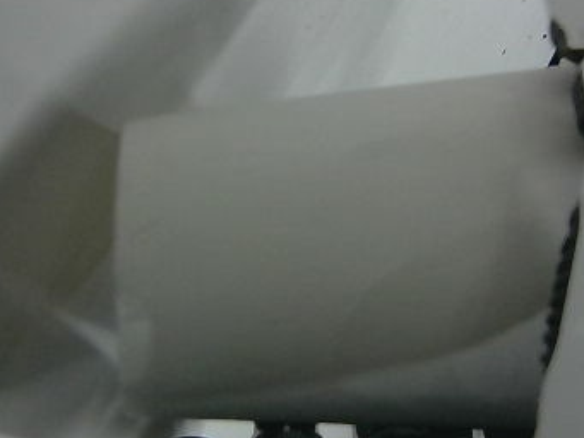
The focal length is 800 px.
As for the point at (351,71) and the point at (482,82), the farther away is the point at (351,71).
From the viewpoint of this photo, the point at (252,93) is 20 cm away.
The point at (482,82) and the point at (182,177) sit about 5 cm from each other.
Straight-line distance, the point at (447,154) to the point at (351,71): 15 cm.
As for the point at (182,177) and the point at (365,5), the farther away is the point at (365,5).
